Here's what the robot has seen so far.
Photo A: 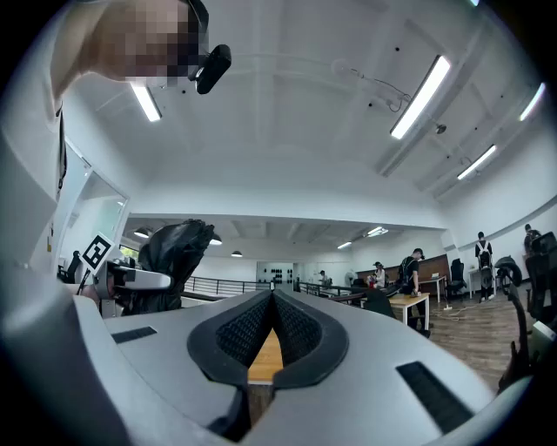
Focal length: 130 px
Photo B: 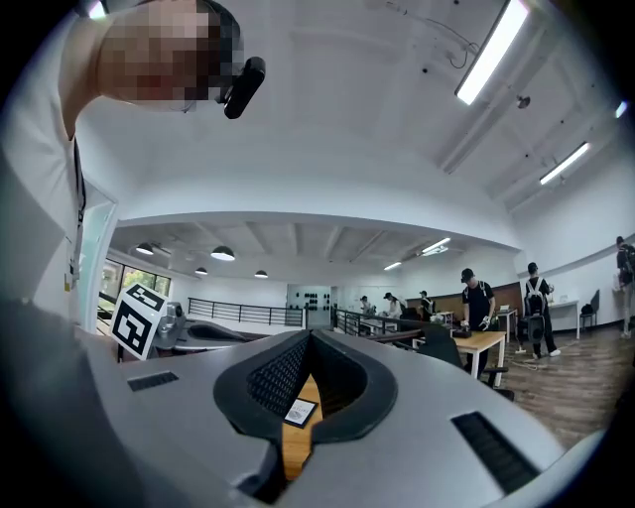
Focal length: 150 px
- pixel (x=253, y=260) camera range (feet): 21.0
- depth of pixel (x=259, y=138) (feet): 5.9
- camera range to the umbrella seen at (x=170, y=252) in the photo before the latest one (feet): 0.7
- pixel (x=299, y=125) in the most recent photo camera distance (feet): 6.3
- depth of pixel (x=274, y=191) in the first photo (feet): 6.9
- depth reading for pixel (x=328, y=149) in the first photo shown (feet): 8.1
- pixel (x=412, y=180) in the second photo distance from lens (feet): 5.9
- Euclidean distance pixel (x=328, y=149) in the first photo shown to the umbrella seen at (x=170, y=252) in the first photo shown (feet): 10.0
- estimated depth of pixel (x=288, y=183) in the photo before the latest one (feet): 7.2
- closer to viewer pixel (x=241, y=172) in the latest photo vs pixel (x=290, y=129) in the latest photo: pixel (x=241, y=172) in the latest photo
